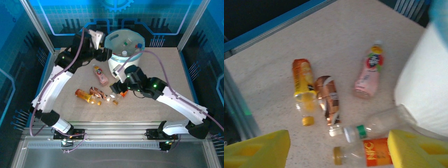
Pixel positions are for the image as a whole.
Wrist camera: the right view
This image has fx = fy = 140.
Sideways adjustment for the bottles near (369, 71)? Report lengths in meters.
Roughly 0.092 meters to the right for the bottles near (369, 71).
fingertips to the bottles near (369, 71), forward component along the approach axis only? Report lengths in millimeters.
About 305 millimeters, forward only.
